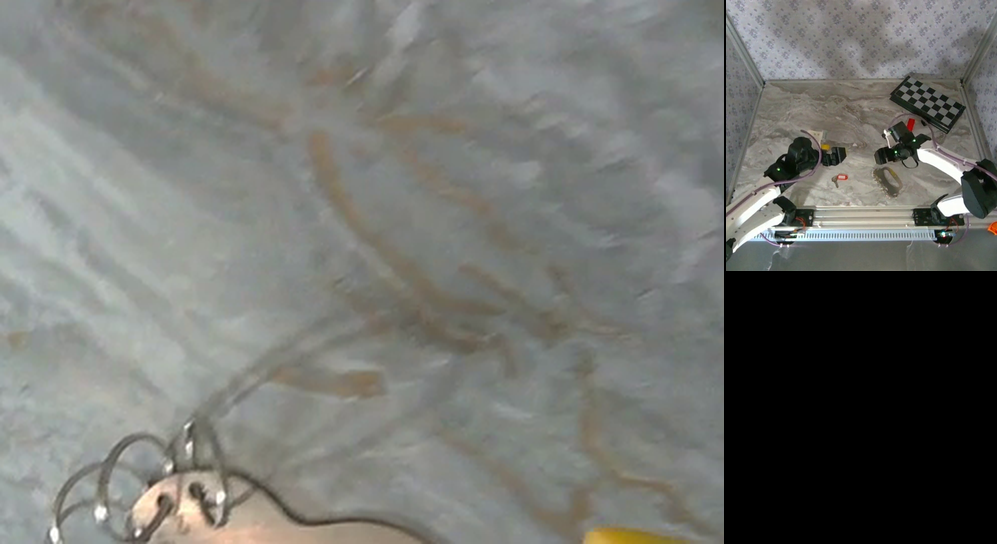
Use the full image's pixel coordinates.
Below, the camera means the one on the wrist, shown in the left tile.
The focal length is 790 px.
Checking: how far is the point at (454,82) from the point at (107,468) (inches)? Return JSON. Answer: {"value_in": 4.4}
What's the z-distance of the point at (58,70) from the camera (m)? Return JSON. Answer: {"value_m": 0.169}
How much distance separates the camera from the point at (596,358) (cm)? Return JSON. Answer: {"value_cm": 14.7}
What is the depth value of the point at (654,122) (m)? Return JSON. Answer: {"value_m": 0.142}
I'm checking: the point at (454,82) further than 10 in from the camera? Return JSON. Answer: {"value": false}
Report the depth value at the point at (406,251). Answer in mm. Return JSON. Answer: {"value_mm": 154}
